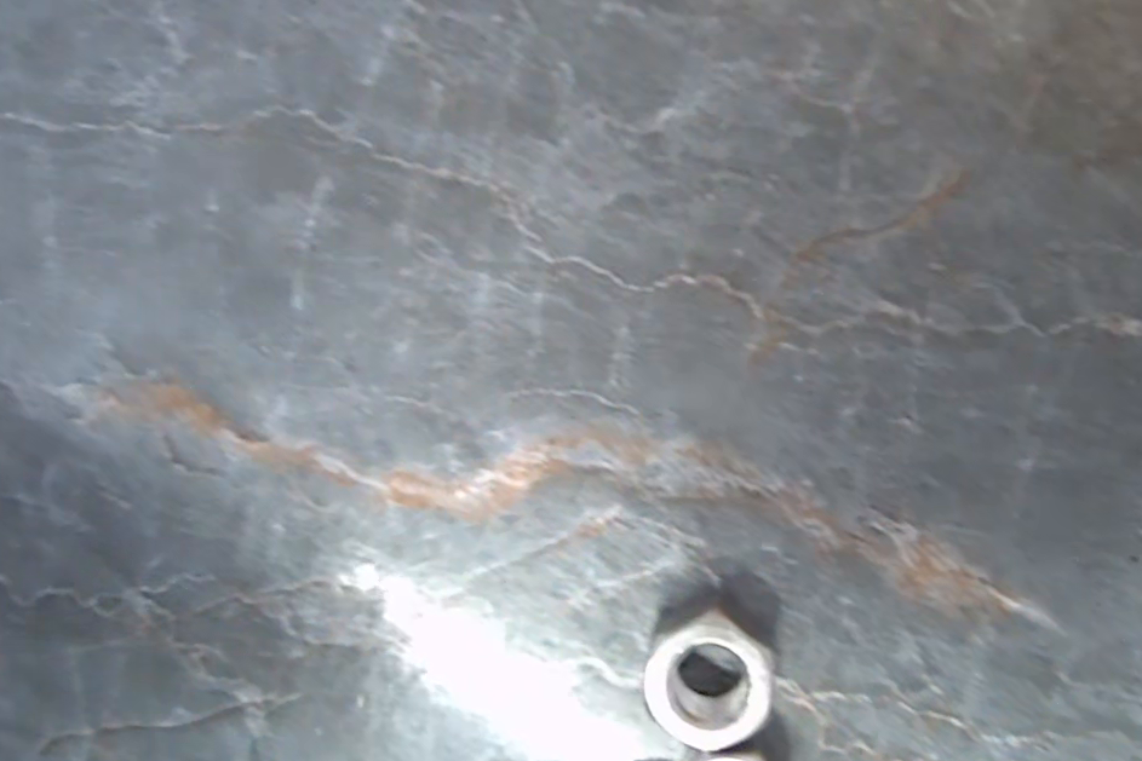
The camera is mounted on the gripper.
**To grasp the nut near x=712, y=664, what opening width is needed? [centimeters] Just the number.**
2.3

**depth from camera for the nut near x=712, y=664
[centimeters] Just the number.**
14.6

